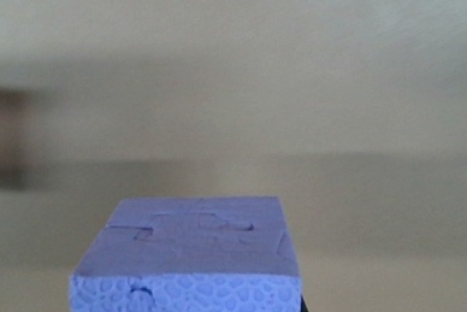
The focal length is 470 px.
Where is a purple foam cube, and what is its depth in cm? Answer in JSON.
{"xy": [184, 292], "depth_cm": 11.8}
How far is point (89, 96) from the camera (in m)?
0.273
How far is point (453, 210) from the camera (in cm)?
28.2
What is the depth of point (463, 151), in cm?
27.3
